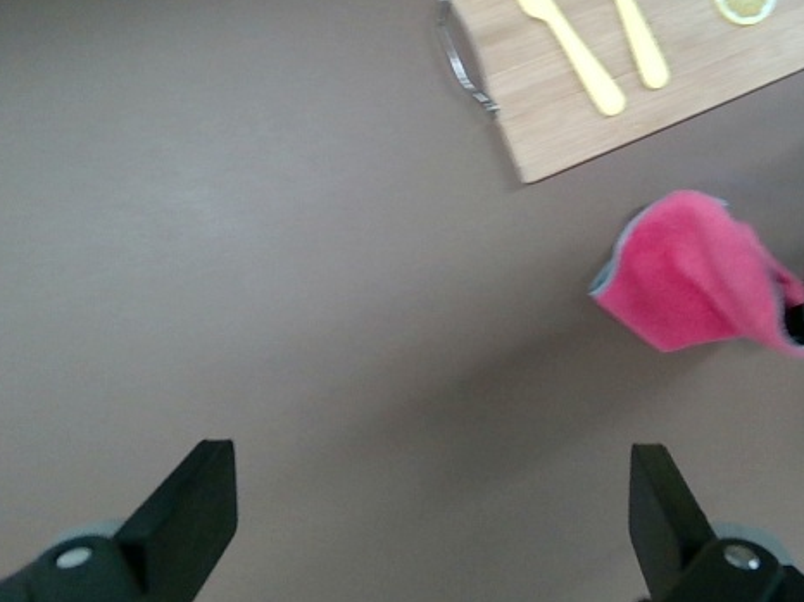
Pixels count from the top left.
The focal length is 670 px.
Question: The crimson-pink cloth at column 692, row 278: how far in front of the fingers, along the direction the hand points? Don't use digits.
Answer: three hundred fifty millimetres

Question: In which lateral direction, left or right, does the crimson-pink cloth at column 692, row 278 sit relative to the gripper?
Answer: right

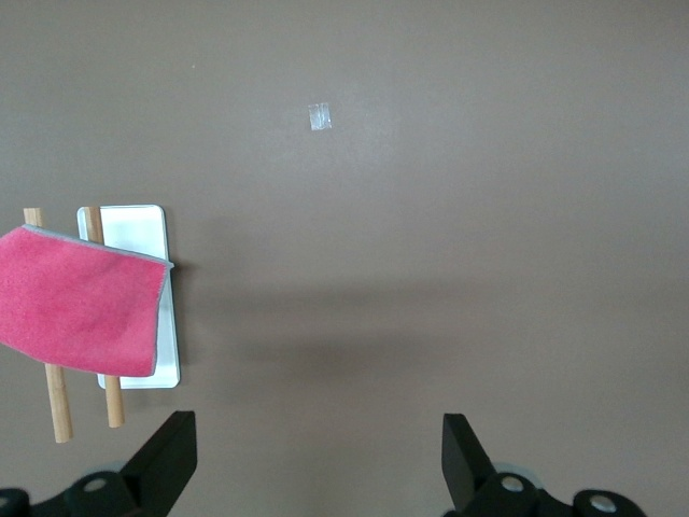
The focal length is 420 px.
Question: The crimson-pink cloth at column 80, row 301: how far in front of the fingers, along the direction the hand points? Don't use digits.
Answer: two hundred forty-four millimetres

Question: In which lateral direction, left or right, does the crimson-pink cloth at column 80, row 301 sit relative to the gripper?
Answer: left

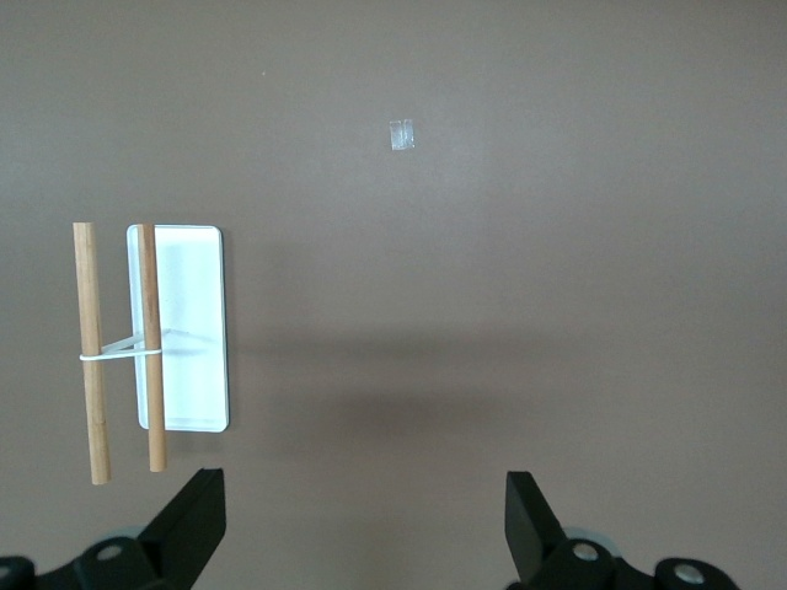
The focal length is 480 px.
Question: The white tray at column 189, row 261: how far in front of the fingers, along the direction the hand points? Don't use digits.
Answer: three hundred eighty millimetres

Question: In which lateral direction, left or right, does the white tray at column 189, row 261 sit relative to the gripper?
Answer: left

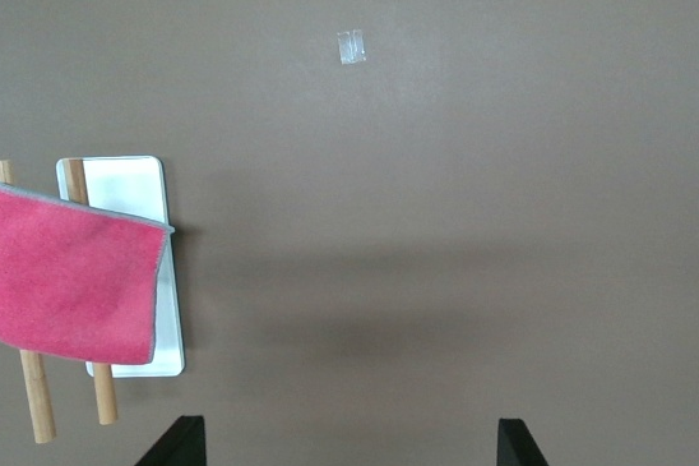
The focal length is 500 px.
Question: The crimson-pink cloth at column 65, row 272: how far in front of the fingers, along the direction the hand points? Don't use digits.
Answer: two hundred thirty-eight millimetres

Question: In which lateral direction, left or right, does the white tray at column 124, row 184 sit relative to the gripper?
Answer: left

